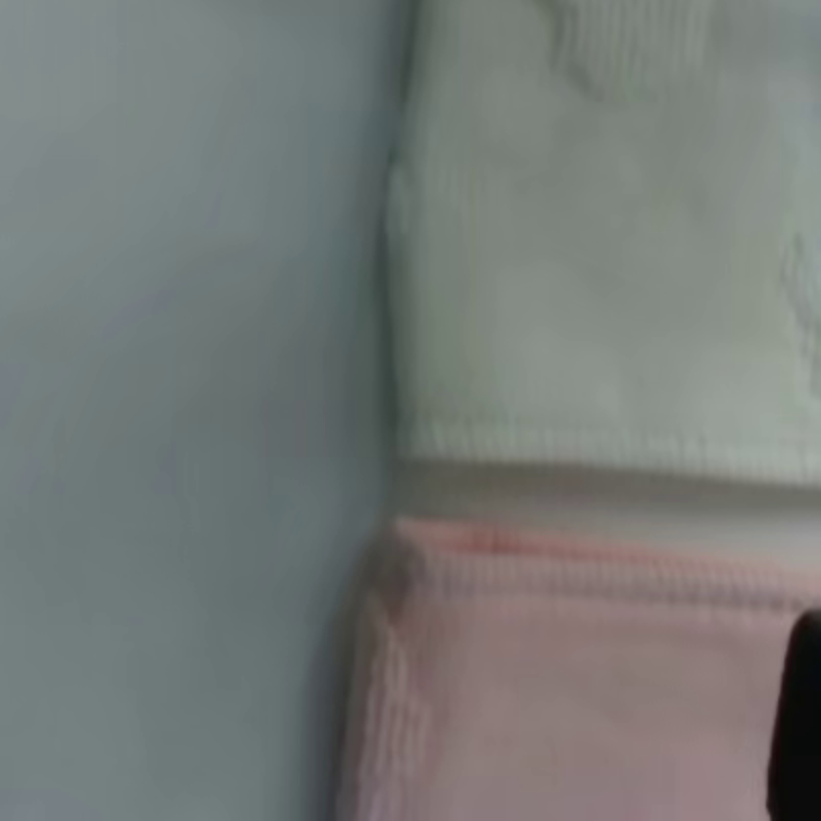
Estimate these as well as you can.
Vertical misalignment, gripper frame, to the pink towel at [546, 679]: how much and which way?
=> 2.1 inches down.
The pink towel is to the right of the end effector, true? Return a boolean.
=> True
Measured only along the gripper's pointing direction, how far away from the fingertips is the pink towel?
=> 2.4 inches.
